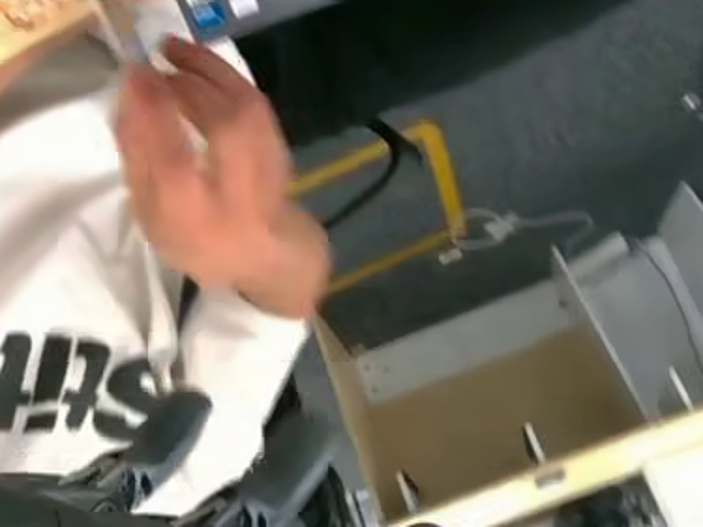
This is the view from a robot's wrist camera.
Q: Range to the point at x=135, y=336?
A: approximately 65.2 cm
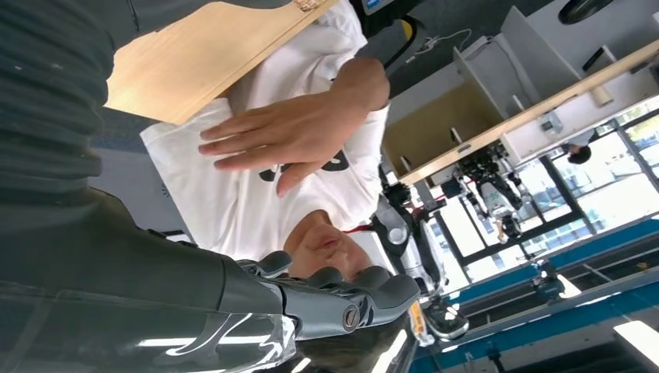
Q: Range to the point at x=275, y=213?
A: approximately 57.7 cm
